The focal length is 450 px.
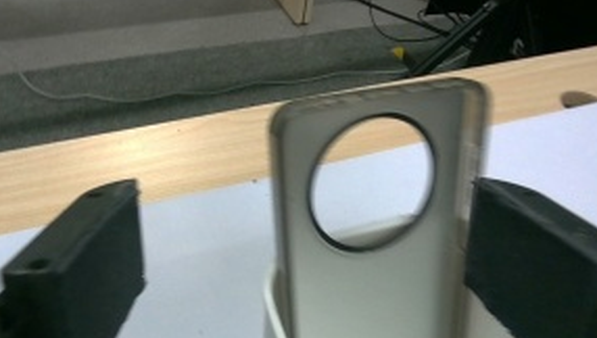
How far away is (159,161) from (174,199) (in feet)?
0.199

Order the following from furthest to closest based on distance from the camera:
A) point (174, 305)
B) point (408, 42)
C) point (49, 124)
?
point (408, 42), point (49, 124), point (174, 305)

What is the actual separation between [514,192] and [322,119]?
0.214ft

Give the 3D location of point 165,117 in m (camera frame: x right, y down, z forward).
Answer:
(-0.391, -0.150, 1.312)

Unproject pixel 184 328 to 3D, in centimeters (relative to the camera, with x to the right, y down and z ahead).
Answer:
(-6.0, 8.4, 23.4)

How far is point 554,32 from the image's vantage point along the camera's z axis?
4.377ft

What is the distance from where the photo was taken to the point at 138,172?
0.329 metres

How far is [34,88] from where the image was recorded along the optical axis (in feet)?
4.338

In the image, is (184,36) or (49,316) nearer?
(49,316)

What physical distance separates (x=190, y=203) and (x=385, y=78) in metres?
1.375

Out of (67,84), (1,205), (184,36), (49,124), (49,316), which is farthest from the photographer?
(184,36)

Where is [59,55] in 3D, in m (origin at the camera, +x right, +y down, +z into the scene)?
(-0.795, -0.378, 1.453)

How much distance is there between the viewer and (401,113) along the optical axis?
0.516ft

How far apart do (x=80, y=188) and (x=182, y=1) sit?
1640mm

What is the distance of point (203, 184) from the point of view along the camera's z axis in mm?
328

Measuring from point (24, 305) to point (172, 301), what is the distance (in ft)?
0.628

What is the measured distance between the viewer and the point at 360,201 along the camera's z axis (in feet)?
1.023

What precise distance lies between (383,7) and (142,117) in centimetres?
112.4

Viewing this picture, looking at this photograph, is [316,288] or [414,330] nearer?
[316,288]

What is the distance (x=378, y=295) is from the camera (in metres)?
0.181

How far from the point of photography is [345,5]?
1899mm

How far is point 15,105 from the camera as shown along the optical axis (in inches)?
50.32

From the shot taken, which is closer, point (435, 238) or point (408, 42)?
point (435, 238)
